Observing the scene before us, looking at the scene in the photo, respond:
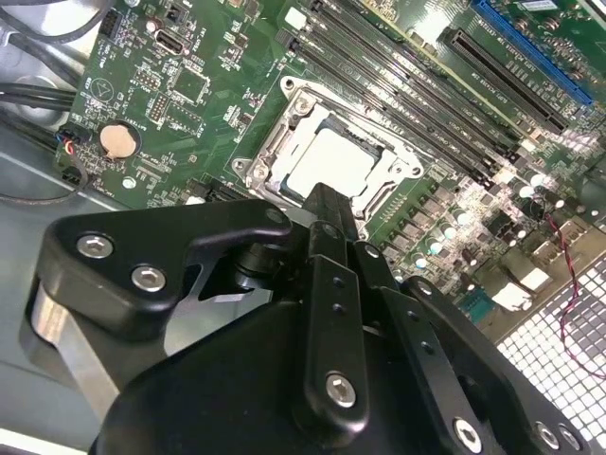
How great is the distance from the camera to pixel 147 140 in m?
0.222

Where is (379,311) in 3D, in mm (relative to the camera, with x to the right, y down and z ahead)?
(20, 22, 98)

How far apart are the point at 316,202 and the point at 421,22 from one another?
0.407ft

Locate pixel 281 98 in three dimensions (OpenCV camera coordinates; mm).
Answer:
(-11, -72, 213)

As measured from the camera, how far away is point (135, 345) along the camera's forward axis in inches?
2.70

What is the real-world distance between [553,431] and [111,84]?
0.238 metres

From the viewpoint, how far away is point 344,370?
6.7cm

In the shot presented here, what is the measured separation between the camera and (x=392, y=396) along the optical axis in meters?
0.075

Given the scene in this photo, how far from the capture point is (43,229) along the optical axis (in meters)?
0.191

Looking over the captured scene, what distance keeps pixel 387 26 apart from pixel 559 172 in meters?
0.148

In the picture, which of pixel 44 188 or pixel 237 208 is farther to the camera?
pixel 44 188

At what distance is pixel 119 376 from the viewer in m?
0.062

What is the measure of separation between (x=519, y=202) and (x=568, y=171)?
0.035 metres

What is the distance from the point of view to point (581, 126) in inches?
8.92

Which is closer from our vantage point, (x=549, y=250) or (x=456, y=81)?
(x=456, y=81)

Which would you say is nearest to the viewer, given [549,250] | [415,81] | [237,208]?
[237,208]

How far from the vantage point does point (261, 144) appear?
8.85 inches

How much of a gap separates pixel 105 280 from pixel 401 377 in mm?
61

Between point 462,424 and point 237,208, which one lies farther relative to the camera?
point 237,208

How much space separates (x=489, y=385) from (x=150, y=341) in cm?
7.9

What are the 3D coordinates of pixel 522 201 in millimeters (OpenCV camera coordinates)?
(148, -16, 250)

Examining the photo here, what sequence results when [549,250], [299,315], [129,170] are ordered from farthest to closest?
[549,250], [129,170], [299,315]

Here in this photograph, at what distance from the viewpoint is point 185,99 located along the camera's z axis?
0.694 ft
